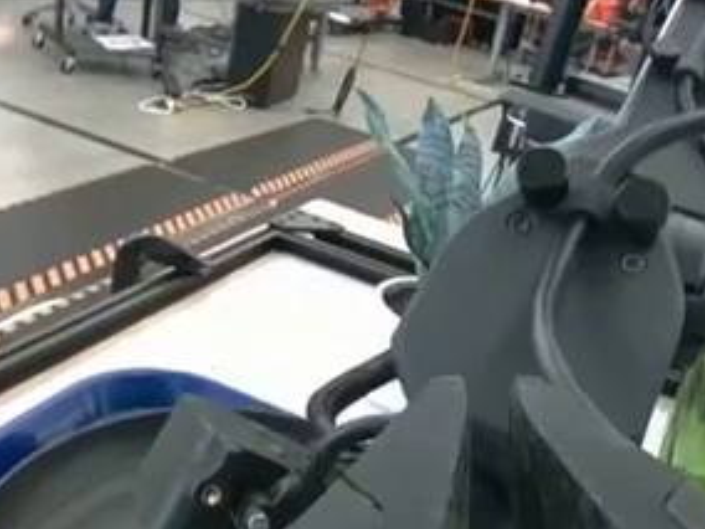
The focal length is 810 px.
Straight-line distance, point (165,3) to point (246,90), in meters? 0.717 m
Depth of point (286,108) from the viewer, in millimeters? 5148 mm
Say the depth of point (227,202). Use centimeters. 348.2 cm
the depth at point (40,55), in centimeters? 512.6 cm
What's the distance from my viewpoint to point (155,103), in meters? 4.695 m
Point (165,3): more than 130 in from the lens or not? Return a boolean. true
